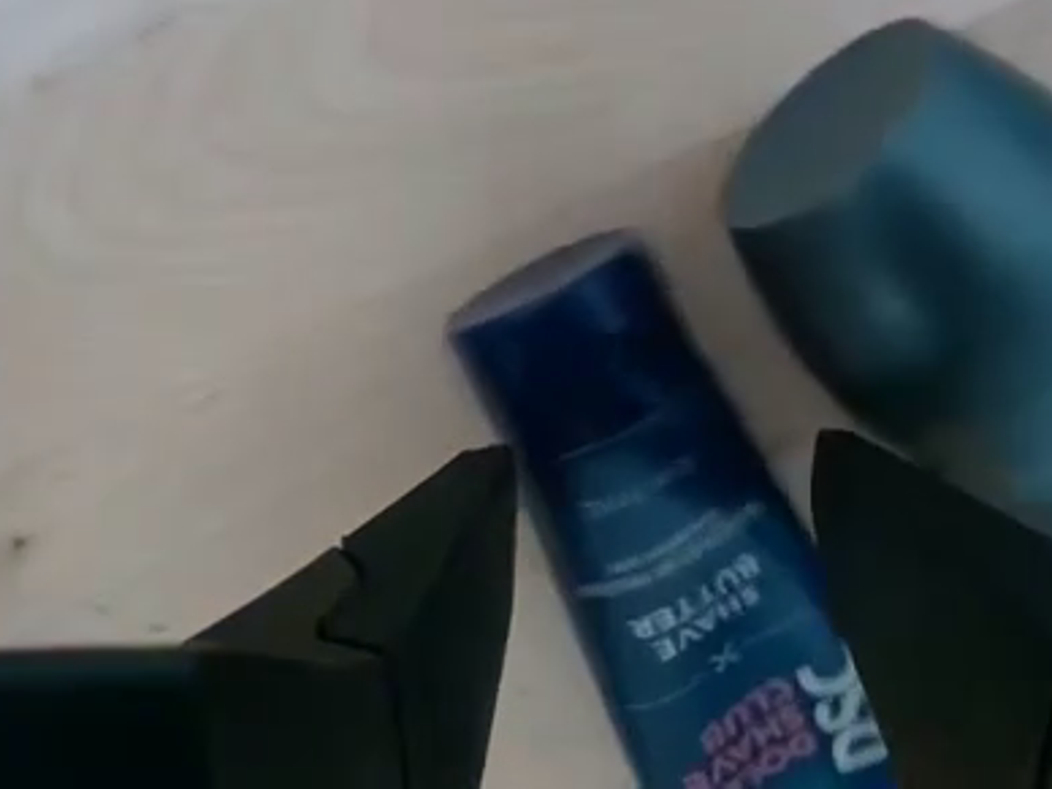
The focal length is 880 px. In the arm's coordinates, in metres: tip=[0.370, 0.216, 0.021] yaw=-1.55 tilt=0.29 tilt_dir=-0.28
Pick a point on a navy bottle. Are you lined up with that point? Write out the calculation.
Navy bottle: at (641, 502)
Spot straight below the gripper: (659, 460)
Error right in the picture ≈ -0.002 m
Error up in the picture ≈ -0.006 m
Picture right, in the arm's axes = (cos(yaw), sin(yaw)) = (cos(-1.55), sin(-1.55)) = (0.021, -1.000)
Picture up, in the arm's axes = (-sin(yaw), cos(yaw)) = (1.000, 0.021)
Move = error right × picture right + error up × picture up = -0.002 × (0.021, -1.000) + (-0.006) × (1.000, 0.021) = (-0.006, 0.002) m
Goal = tip + move = (0.370, 0.216) + (-0.006, 0.002) = (0.364, 0.218) m
Length of the move = √((-0.006)² + 0.002²) = 0.006 m
Lined up (within 0.02 m)? 0.006 < 0.02, so yes
